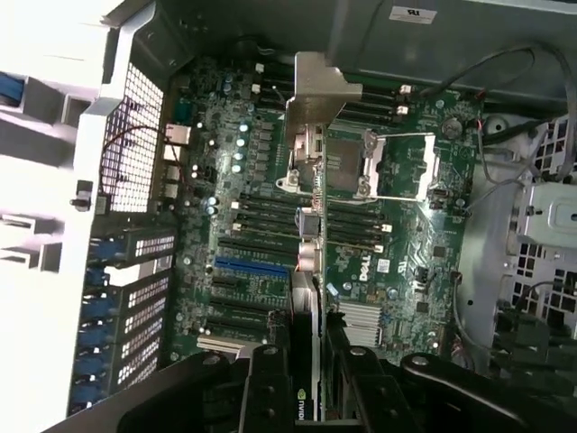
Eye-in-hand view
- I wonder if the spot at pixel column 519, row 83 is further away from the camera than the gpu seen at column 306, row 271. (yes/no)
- Yes.
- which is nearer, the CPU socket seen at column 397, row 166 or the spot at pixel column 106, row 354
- Closer: the spot at pixel column 106, row 354
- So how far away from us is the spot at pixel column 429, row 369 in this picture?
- Maybe 3.8 in.
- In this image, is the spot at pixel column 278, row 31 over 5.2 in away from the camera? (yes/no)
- Yes.
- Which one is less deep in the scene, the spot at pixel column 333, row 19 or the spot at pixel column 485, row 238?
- The spot at pixel column 333, row 19, it seems.
